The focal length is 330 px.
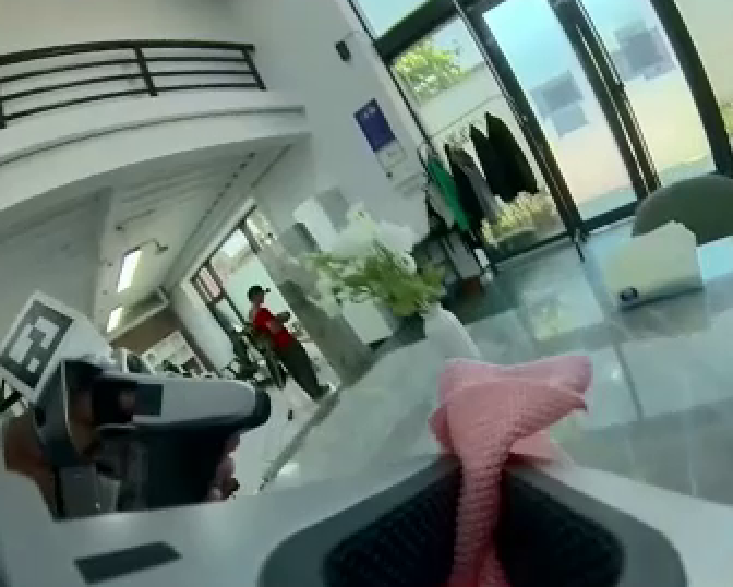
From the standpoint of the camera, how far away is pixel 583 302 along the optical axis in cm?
45.7

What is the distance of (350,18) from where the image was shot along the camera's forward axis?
2692 mm

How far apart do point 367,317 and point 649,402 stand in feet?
11.00

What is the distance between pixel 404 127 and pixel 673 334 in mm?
3026

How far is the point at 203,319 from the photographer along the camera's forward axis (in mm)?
5633

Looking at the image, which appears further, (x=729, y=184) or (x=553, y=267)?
(x=553, y=267)

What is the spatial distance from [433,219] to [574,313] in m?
2.60

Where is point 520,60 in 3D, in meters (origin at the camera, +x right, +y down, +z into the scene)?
(1.202, -2.103, 2.307)

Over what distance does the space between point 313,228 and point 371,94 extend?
146.8 cm

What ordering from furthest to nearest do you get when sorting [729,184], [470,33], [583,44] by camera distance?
[470,33], [583,44], [729,184]

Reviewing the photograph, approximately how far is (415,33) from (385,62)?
0.41m

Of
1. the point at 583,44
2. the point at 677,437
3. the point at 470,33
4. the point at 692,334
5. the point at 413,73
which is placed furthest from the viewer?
the point at 413,73

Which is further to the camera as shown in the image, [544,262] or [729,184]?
[544,262]

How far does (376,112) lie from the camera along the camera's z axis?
9.604 feet

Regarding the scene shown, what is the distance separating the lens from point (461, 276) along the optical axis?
3137 mm

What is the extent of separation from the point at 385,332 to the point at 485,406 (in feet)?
11.49

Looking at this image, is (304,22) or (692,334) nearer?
(692,334)

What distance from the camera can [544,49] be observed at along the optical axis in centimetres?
215.1

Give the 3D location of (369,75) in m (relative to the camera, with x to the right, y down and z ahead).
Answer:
(-0.082, -2.007, 2.802)

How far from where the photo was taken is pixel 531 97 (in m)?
2.40

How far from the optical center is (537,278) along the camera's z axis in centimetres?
249.5

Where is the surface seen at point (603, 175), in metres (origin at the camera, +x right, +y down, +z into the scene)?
(2.068, -1.118, 2.338)

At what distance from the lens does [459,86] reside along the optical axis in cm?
266.8
